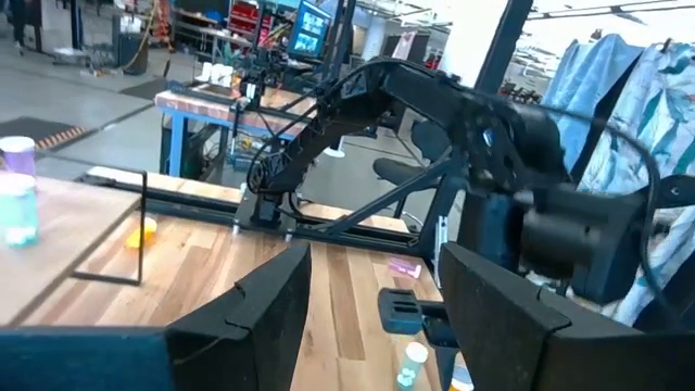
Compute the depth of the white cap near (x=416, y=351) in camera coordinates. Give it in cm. 45.2cm
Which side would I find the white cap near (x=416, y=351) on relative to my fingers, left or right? right
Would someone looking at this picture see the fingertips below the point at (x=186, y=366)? no
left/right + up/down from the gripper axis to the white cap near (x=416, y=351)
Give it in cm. right: 7.5cm and down: 28.5cm
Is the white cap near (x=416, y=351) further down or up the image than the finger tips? down
